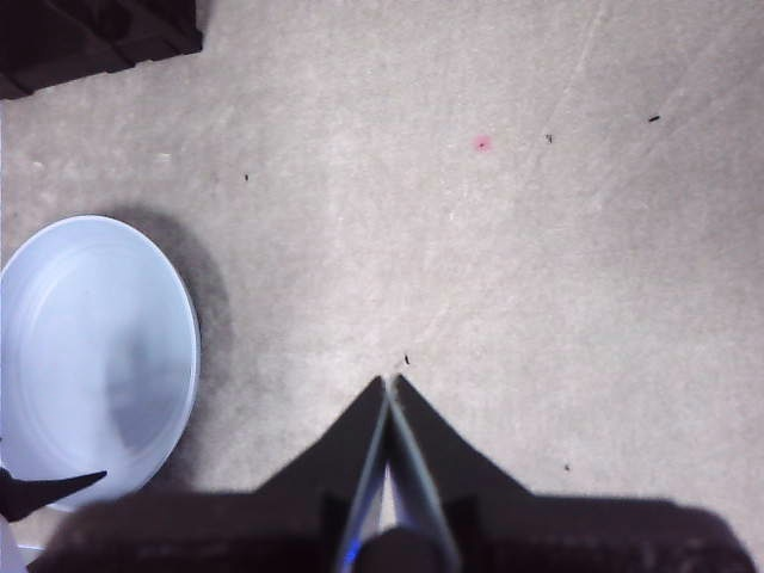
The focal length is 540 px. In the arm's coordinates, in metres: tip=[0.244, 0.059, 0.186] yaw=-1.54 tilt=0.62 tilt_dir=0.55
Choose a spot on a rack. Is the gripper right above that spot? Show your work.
Rack: at (94, 36)
Spot straight below the gripper: (495, 380)
Gap right in the image: about -0.260 m
Gap up in the image: about 0.226 m
Image right, in the arm's axes = (cos(yaw), sin(yaw)) = (cos(-1.54), sin(-1.54)) = (0.031, -1.000)
Image up, in the arm's axes = (-sin(yaw), cos(yaw)) = (1.000, 0.031)
Move = gap right * image right + gap up * image up = -0.260 * (0.031, -1.000) + 0.226 * (1.000, 0.031) = (0.218, 0.267) m
Target = tip + move = (0.244, 0.059) + (0.218, 0.267) = (0.462, 0.326) m
Length of the move = sqrt(0.218^2 + 0.267^2) = 0.345 m
Lined up (within 0.02 m)? 0.345 >= 0.02, so no
